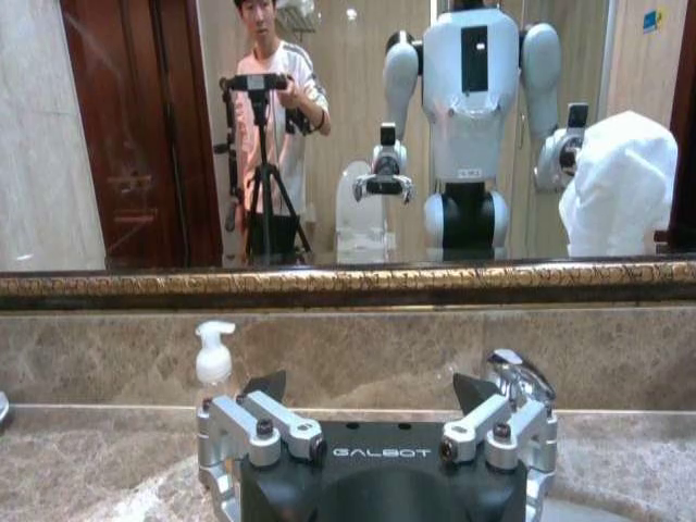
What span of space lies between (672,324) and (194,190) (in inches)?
67.07

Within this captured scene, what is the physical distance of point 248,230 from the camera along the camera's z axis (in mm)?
1567

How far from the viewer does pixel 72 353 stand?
56.9 cm

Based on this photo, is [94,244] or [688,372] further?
[94,244]

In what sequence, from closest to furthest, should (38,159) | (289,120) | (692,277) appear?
(692,277) → (38,159) → (289,120)

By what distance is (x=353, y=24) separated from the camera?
7.956ft

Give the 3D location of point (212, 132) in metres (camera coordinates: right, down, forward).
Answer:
(-0.633, -0.481, 1.648)

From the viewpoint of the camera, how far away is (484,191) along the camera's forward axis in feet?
3.488

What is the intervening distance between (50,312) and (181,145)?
3.950 ft

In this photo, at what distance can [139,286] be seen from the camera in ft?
1.817

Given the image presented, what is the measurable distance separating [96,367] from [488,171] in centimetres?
100.1

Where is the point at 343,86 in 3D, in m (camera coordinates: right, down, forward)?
(-0.036, -0.970, 2.493)

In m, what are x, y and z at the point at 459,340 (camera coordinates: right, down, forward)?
(0.172, 0.083, 0.544)

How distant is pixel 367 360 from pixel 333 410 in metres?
0.085

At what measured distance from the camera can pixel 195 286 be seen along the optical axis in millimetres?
557

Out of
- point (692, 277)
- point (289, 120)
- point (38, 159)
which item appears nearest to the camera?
point (692, 277)

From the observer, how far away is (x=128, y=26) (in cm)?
152.7

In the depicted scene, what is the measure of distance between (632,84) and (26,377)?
7.470 feet

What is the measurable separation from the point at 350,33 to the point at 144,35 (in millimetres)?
1361

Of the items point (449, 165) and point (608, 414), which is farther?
point (449, 165)

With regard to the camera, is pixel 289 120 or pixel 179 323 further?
pixel 289 120

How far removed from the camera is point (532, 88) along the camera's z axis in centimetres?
99.2

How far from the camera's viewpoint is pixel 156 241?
66.57 inches
